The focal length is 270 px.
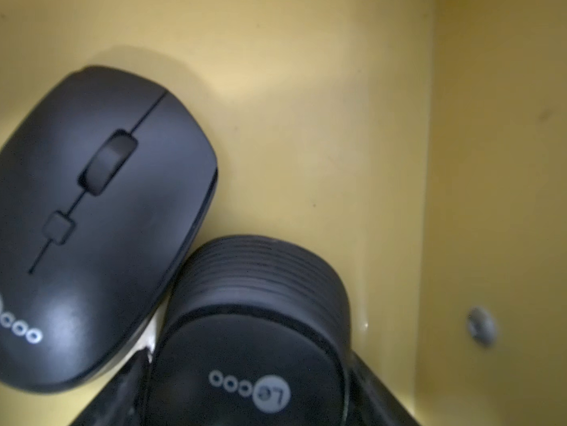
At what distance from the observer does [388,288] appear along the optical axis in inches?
4.02

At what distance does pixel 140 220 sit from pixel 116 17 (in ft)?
0.223

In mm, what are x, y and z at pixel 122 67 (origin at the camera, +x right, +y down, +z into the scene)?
(-57, -47, 88)

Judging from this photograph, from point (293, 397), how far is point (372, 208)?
6.0 cm

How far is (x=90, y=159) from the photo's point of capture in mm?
69

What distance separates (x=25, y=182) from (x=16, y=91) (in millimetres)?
46

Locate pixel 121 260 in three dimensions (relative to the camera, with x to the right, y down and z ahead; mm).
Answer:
(-47, 13, 72)

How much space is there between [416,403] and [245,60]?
130mm

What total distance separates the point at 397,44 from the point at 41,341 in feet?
0.444

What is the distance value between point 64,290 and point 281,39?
9.8cm

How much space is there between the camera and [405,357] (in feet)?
0.347

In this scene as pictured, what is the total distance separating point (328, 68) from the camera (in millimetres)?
91

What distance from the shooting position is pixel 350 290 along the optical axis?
0.102m

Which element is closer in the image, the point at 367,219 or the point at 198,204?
the point at 198,204

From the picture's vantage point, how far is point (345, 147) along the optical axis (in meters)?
0.095

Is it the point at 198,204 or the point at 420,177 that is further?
the point at 420,177

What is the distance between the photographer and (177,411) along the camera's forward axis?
0.071 meters

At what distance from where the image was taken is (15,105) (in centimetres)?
8.7

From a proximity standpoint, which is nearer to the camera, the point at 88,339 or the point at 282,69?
the point at 88,339

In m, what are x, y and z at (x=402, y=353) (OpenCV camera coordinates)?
(0.043, 0.048, 0.105)

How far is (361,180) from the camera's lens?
97mm
